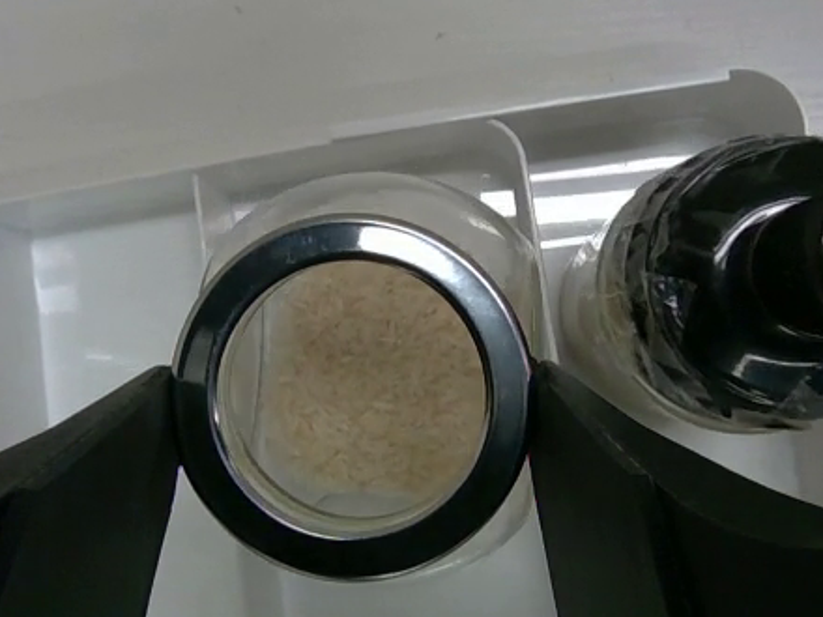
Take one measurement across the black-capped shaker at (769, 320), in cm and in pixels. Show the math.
Real size ≈ 5.5 cm
Edges: (769, 137), (769, 427)
Size in pixels = 427 − 137 = 290 px
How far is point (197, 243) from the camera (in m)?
0.266
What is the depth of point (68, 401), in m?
0.266
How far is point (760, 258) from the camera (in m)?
0.123
